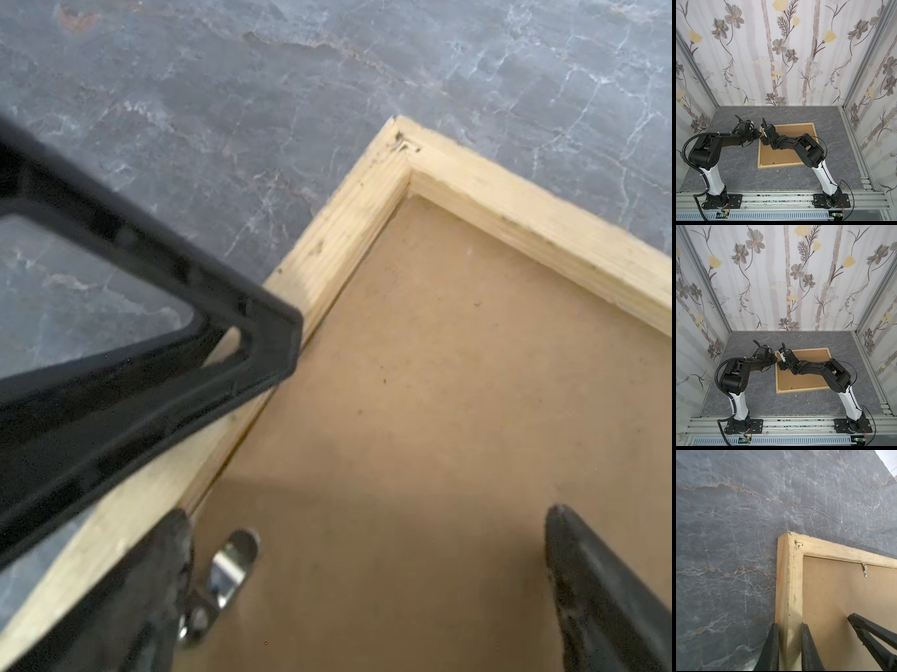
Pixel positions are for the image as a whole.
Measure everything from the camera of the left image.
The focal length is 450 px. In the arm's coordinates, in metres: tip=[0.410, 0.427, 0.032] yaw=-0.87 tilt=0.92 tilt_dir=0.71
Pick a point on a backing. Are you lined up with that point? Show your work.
Backing: pixel (472, 415)
Spot straight below the gripper: (362, 536)
Gap right in the image ≈ 0.026 m
Gap up in the image ≈ 0.025 m
Image right, in the arm's axes = (cos(yaw), sin(yaw)) = (cos(-0.87), sin(-0.87)) = (0.645, -0.764)
Image up, in the arm's axes = (-sin(yaw), cos(yaw)) = (0.764, 0.645)
Move = gap right * image right + gap up * image up = 0.026 * (0.645, -0.764) + 0.025 * (0.764, 0.645) = (0.036, -0.004) m
New position = tip + move = (0.410, 0.427) + (0.036, -0.004) = (0.446, 0.423) m
Distance to move = sqrt(0.036^2 + (-0.004)^2) = 0.036 m
Lined up (within 0.02 m)? 0.036 >= 0.02, so no
